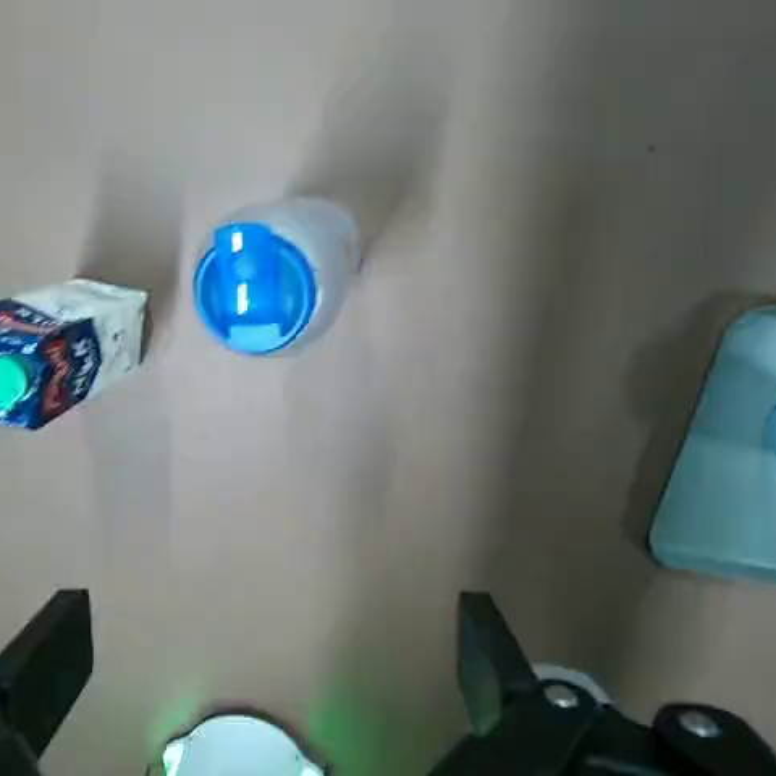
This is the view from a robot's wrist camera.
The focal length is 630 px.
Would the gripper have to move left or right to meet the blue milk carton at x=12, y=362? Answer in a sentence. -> To line up with the blue milk carton, the gripper must shift left.
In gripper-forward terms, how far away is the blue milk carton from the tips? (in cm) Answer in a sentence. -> Along the gripper's pointing direction, the blue milk carton lies ahead of the fingertips by 27.1 cm.
